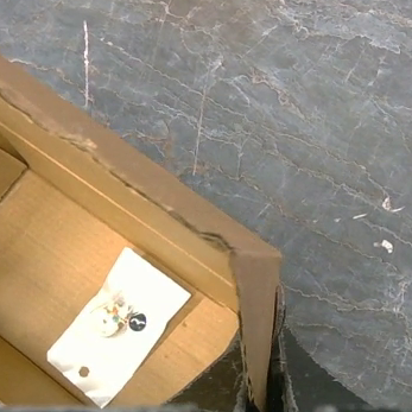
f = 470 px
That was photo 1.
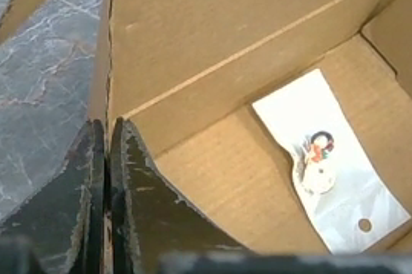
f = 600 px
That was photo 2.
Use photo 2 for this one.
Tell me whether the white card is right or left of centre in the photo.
right

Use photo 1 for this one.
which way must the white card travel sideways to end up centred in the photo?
right

